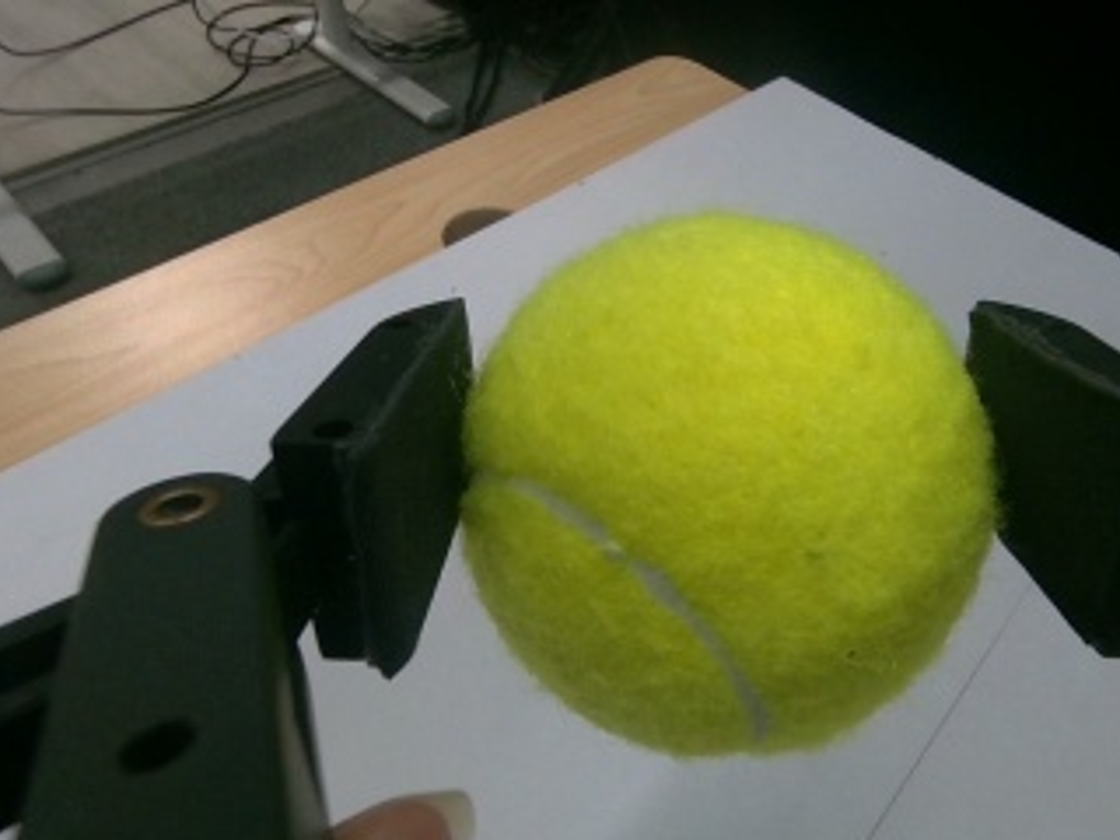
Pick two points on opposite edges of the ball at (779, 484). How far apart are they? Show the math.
True span ≈ 6.7 cm
Edge pixels: (470, 484), (992, 484)
Span in pixels = 992 - 470 = 522 px
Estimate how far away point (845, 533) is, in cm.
8.3
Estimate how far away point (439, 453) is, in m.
0.10
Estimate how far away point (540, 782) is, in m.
0.23
